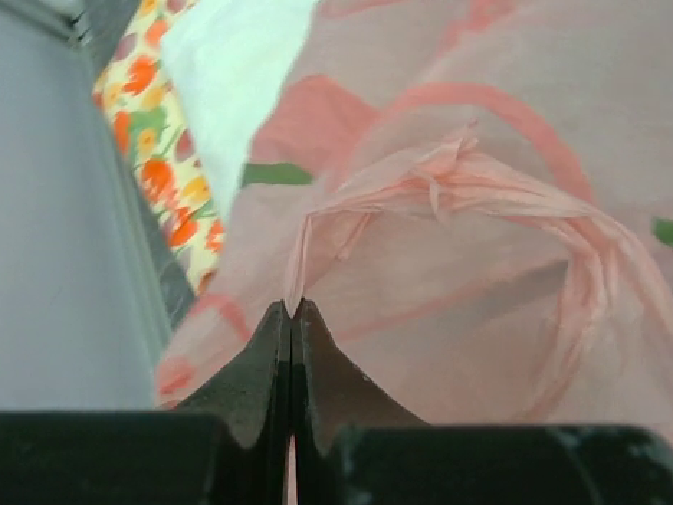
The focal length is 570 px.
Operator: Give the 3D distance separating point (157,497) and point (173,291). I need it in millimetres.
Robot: 466 millimetres
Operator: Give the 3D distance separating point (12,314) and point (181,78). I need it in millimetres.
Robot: 236 millimetres
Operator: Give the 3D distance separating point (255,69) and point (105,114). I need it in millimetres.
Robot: 194 millimetres
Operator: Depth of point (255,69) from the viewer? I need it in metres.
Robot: 0.399 metres
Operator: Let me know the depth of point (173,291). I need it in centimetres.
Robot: 47.7 centimetres
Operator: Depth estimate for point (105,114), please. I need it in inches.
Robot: 20.1 inches
